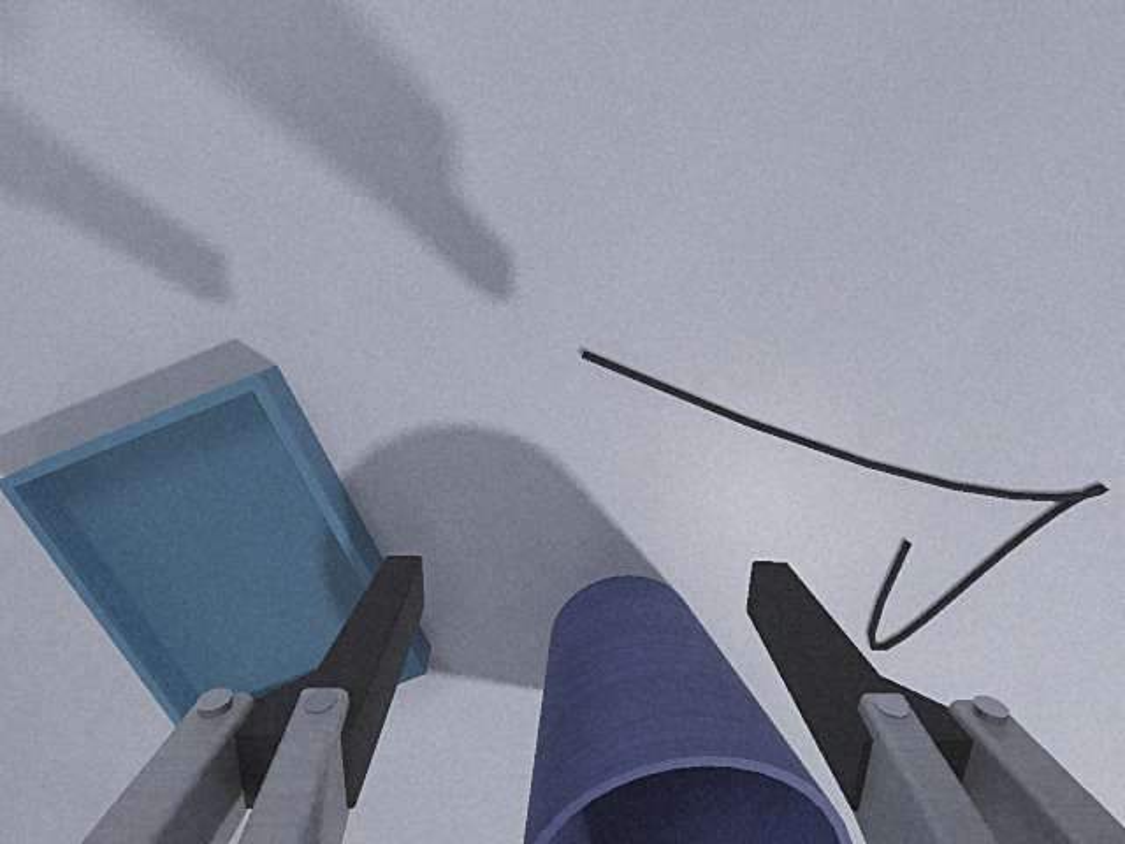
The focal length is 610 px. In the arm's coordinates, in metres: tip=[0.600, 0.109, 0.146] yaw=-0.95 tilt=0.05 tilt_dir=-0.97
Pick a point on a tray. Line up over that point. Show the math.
Tray: pixel (208, 542)
Spot straight below the gripper: (559, 441)
Error right in the image ≈ -0.135 m
Error up in the image ≈ -0.040 m
Image right, in the arm's axes = (cos(yaw), sin(yaw)) = (cos(-0.95), sin(-0.95)) = (0.582, -0.813)
Image up, in the arm's axes = (-sin(yaw), cos(yaw)) = (0.813, 0.582)
Move = error right × image right + error up × image up = -0.135 × (0.582, -0.813) + (-0.040) × (0.813, 0.582) = (-0.111, 0.086) m
Target = tip + move = (0.600, 0.109) + (-0.111, 0.086) = (0.489, 0.195) m
Distance to move = √((-0.111)² + 0.086²) = 0.140 m
Lined up before the move (within 0.02 m)? 0.140 ≥ 0.02, so no
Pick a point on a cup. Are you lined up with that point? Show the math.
Cup: pixel (660, 716)
Spot straight below the gripper: (559, 441)
Error right in the image ≈ 0.023 m
Error up in the image ≈ -0.047 m
Image right, in the arm's axes = (cos(yaw), sin(yaw)) = (cos(-0.95), sin(-0.95)) = (0.582, -0.813)
Image up, in the arm's axes = (-sin(yaw), cos(yaw)) = (0.813, 0.582)
Move = error right × image right + error up × image up = 0.023 × (0.582, -0.813) + (-0.047) × (0.813, 0.582) = (-0.025, -0.046) m
Target = tip + move = (0.600, 0.109) + (-0.025, -0.046) = (0.575, 0.063) m
Distance to move = √((-0.025)² + (-0.046)²) = 0.052 m
Lined up (within 0.02 m)? 0.052 ≥ 0.02, so no
